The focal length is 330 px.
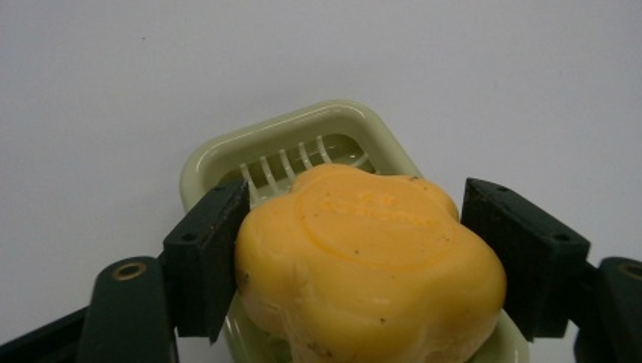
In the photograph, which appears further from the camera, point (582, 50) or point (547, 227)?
point (582, 50)

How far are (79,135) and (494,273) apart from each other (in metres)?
0.19

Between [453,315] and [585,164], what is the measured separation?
16.0cm

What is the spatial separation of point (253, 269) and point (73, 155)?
5.48 inches

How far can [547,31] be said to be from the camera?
22.4cm

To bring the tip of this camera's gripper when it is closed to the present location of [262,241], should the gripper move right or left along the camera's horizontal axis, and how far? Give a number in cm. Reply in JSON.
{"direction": "left", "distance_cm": 2.2}

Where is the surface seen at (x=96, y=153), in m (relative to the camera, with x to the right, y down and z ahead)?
(-0.109, -0.014, 0.158)

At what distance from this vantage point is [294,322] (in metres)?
0.07

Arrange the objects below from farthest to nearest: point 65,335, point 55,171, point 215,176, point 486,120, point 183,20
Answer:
point 183,20, point 486,120, point 55,171, point 215,176, point 65,335

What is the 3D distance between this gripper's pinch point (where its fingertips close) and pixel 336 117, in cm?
4.4

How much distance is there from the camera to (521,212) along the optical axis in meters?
0.08

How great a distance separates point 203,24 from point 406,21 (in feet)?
0.43

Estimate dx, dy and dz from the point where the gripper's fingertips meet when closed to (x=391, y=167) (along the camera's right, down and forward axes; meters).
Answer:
(0.019, -0.013, 0.019)

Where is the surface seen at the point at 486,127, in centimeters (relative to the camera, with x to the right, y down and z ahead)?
(9.1, -3.0, 18.0)

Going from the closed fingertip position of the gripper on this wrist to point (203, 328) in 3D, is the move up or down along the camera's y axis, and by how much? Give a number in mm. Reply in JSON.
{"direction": "down", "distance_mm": 24}

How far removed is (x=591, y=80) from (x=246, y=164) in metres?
0.22

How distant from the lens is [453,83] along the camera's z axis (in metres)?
0.20

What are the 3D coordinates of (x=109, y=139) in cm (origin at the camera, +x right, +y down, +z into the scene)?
(-10.5, -2.1, 16.2)

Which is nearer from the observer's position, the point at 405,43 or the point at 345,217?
the point at 345,217

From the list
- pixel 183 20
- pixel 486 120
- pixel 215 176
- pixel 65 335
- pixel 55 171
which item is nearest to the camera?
pixel 65 335

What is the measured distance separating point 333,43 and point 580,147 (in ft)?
0.50

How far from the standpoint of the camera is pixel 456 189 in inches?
6.32

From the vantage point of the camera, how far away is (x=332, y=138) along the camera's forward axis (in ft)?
0.48

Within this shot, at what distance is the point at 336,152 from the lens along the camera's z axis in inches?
5.91

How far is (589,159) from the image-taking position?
6.86 inches

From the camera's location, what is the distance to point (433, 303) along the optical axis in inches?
2.47

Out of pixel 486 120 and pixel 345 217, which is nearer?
pixel 345 217
